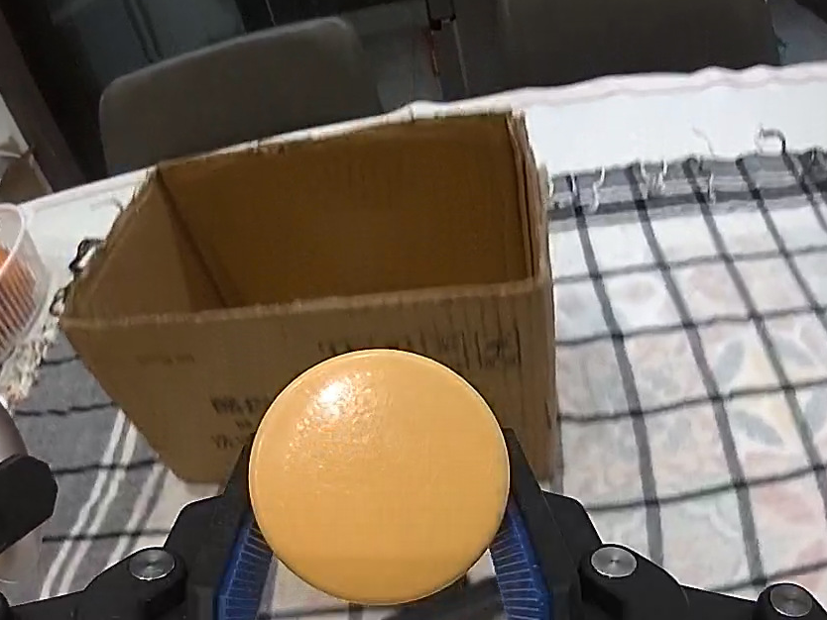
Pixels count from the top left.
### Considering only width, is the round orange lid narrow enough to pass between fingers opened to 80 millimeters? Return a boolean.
True

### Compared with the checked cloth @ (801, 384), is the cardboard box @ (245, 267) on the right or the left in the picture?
Left

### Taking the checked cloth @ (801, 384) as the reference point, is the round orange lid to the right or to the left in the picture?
Left

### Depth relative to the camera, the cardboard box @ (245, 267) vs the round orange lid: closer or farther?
Farther

